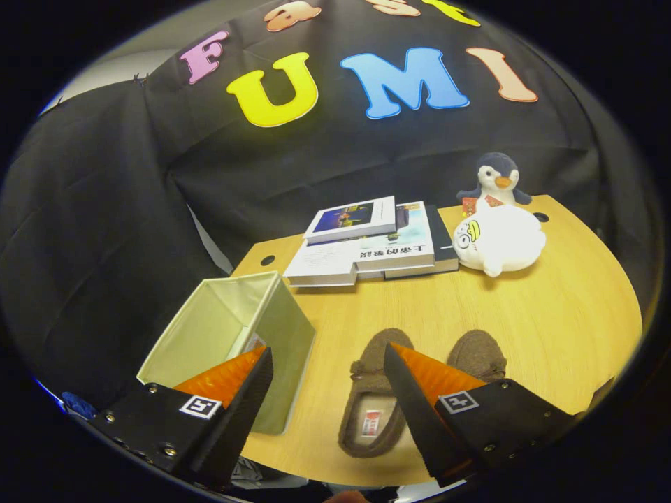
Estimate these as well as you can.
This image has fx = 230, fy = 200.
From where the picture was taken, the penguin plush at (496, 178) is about 37.1 centimeters away.
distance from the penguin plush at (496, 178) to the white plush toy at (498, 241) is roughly 16.7 centimeters
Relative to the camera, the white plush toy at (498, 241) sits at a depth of 33.3 centimeters.
